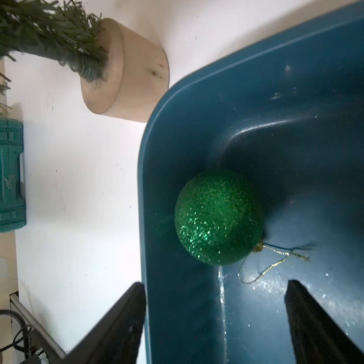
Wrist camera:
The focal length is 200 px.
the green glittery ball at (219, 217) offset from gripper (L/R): Right by 0.004 m
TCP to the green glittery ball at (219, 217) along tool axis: 0.027 m
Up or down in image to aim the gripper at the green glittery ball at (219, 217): Up
